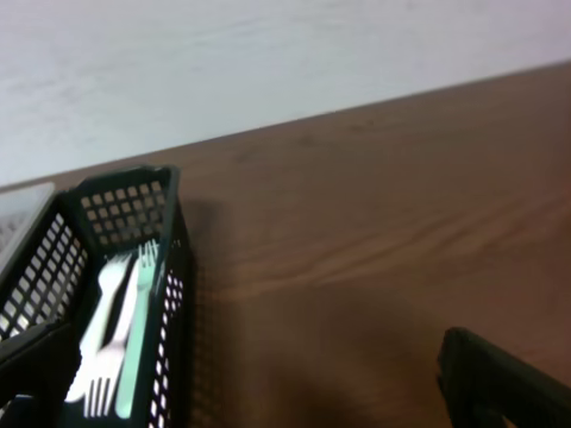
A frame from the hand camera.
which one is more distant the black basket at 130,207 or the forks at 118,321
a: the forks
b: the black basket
b
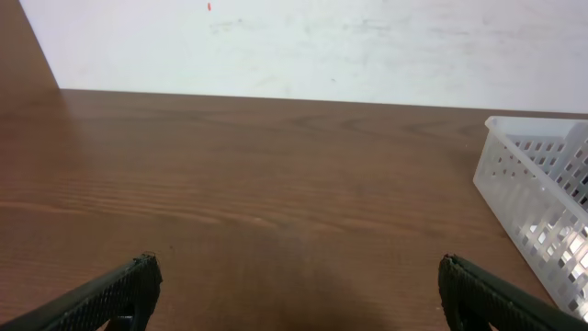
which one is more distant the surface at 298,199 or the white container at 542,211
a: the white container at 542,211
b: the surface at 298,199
b
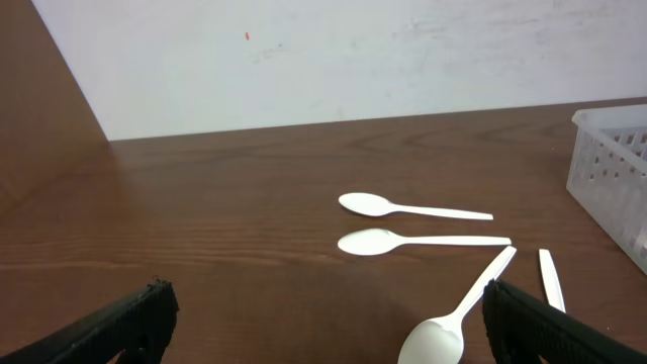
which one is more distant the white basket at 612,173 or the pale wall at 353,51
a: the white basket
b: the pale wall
b
